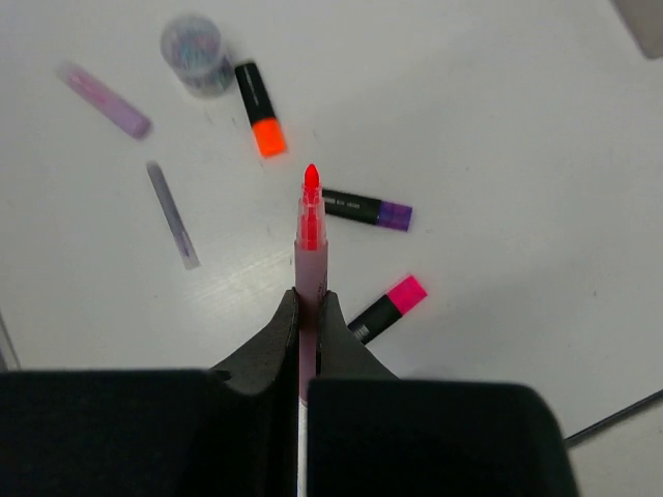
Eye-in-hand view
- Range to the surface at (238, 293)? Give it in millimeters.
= 408
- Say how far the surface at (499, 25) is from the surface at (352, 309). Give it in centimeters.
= 34.5
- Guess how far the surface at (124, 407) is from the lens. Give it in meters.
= 0.033
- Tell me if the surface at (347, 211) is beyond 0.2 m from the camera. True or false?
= true
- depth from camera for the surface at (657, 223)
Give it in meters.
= 0.411
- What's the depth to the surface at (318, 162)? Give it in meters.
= 0.422
